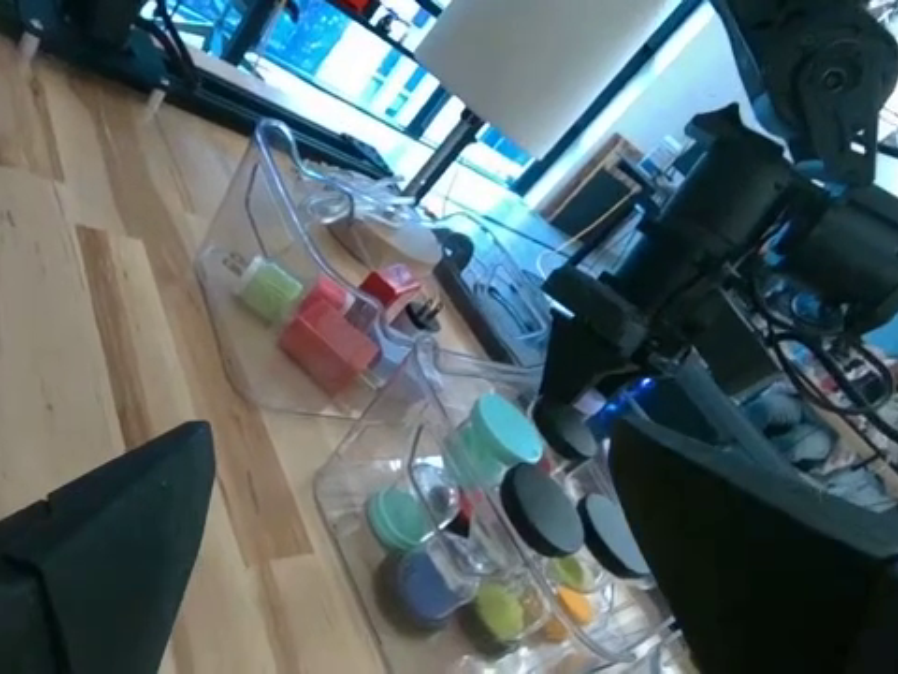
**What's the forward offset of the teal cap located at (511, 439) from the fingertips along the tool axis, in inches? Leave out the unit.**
6.8

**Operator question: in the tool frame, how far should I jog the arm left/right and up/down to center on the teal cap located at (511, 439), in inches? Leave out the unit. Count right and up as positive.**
[2.4, -3.9]

